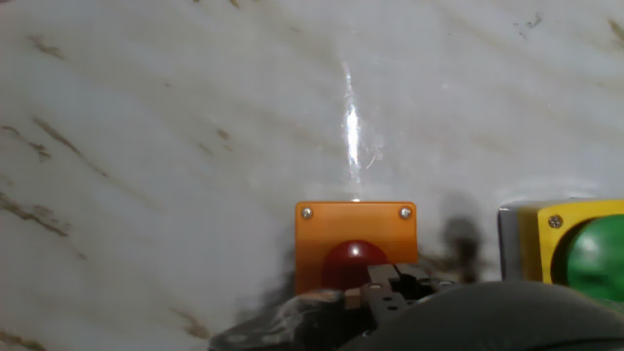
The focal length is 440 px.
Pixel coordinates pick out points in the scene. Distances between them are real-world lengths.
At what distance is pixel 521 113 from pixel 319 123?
0.14m

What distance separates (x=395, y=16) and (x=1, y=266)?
1.118 feet

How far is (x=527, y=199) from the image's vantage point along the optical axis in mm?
314

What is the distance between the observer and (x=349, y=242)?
0.25 m

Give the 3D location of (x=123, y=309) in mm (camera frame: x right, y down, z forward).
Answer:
(-140, 94, 319)

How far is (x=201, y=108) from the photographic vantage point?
323 mm

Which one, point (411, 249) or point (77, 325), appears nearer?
point (411, 249)

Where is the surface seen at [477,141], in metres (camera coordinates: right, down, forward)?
(0.113, -0.026, 0.316)

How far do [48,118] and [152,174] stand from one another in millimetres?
88

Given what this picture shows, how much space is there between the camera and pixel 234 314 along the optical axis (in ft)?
1.04

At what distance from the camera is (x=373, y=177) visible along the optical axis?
31.8 cm

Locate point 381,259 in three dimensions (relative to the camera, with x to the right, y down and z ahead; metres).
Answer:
(0.034, 0.044, 0.238)

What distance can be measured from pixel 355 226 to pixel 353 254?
0.79 inches

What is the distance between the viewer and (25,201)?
1.064 ft

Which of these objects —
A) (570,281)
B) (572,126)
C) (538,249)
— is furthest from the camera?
(572,126)

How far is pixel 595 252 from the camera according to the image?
0.757ft

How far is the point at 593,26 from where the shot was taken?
31.6 centimetres

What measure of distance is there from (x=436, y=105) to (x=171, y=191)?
0.20 metres

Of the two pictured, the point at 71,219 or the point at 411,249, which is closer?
the point at 411,249

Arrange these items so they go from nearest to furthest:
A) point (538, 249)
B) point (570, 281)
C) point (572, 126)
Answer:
point (570, 281) → point (538, 249) → point (572, 126)

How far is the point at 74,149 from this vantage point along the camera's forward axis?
1.065ft

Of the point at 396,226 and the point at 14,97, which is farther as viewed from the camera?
the point at 14,97

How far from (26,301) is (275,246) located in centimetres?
18.5
